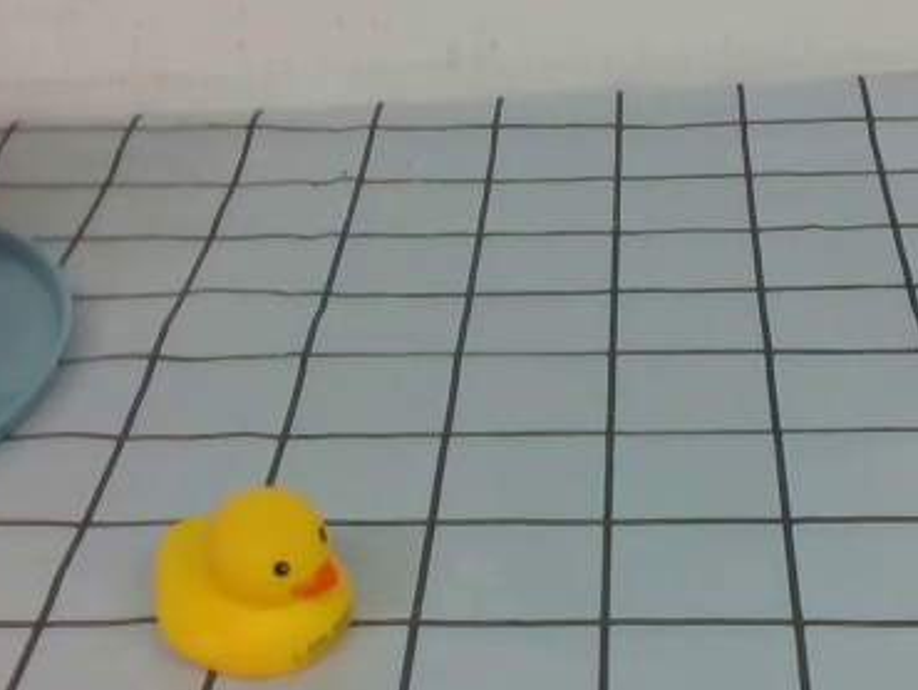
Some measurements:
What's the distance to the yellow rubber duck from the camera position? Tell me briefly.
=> The yellow rubber duck sits about 29.5cm away.
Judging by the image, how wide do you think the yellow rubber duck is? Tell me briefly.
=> Around 3.9cm, I'd say.
